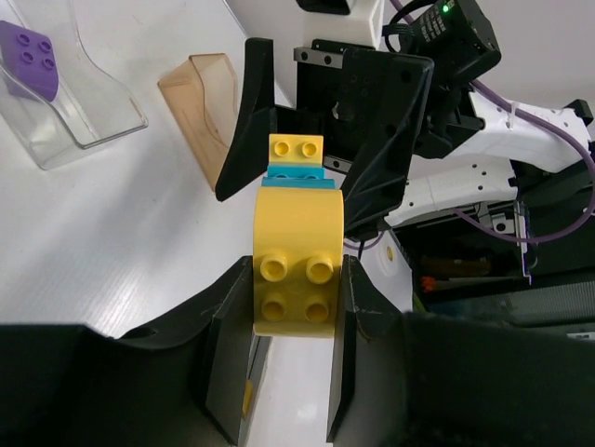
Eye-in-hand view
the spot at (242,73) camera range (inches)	24.6
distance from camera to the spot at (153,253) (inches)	15.1
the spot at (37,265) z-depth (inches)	11.4
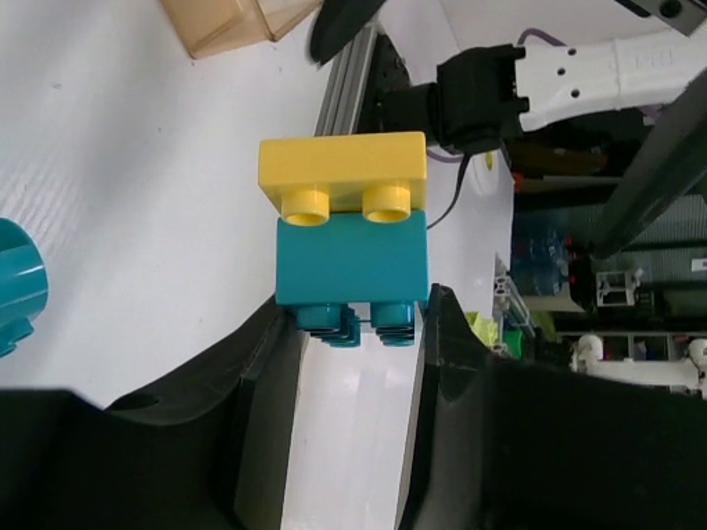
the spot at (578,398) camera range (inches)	1.4
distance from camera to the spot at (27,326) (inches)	7.5
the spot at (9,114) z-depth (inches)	9.3
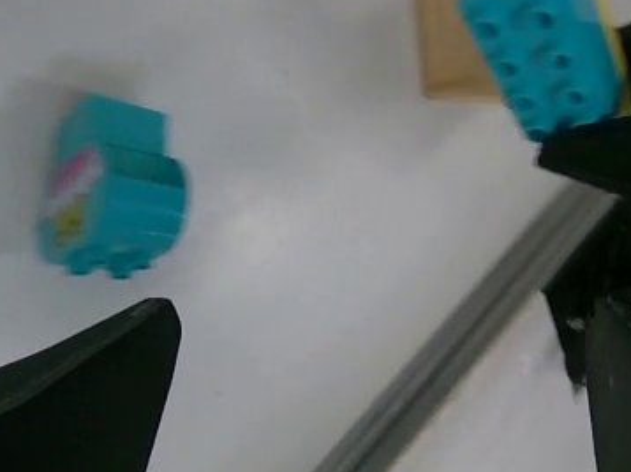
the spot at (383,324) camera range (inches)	16.2
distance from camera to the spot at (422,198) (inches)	16.4
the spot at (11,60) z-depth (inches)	10.7
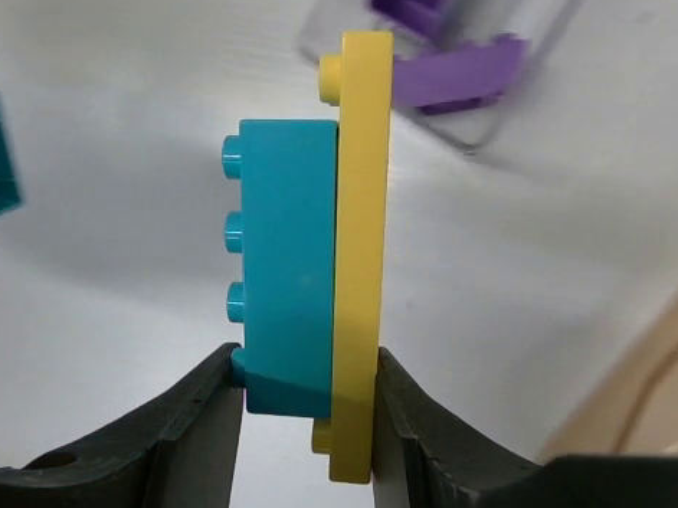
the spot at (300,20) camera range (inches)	10.9
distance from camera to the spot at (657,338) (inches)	10.1
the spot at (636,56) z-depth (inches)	9.9
